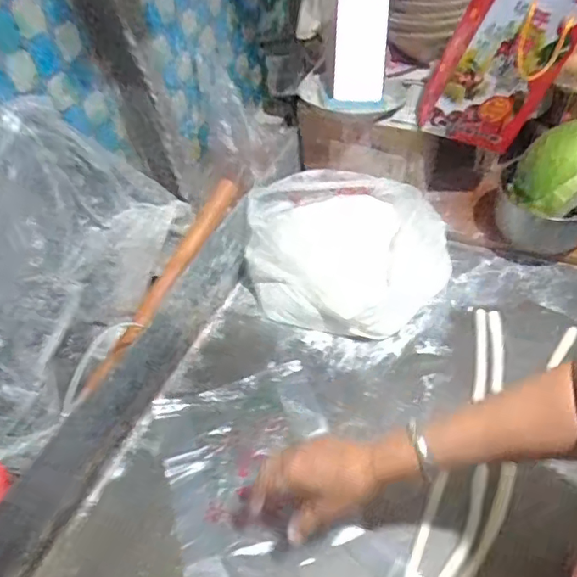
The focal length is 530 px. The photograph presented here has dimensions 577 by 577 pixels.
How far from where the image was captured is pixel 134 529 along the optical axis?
2.042 ft

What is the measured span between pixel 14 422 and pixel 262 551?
1.073 feet

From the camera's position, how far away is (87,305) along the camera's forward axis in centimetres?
70.9

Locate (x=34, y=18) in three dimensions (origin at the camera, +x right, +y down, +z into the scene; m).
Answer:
(-0.281, -0.289, 0.684)

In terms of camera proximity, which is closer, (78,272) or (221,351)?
(78,272)

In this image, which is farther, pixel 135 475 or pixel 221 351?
pixel 221 351

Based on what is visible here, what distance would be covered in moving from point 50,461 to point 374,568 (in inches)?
15.30

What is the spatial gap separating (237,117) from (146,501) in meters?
0.611

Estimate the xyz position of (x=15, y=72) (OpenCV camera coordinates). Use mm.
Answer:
(-305, -231, 679)

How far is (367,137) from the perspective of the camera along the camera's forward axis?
899mm

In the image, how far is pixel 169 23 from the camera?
2.946ft

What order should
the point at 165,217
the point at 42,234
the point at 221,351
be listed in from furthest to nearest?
the point at 221,351 > the point at 165,217 > the point at 42,234

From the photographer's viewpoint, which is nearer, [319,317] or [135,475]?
[135,475]

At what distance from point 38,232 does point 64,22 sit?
0.845 feet

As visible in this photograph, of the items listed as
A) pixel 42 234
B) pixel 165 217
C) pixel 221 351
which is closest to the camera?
pixel 42 234

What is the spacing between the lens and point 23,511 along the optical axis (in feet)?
1.909

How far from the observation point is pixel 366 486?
1.591 feet

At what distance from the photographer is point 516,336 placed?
76.6 cm

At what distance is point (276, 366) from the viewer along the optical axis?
29.63 inches

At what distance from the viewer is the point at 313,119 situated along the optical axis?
91.6 cm

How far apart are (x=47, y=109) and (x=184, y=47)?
342 millimetres

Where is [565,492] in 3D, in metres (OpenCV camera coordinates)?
(0.335, 0.248, 0.593)

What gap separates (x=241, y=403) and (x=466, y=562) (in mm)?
356
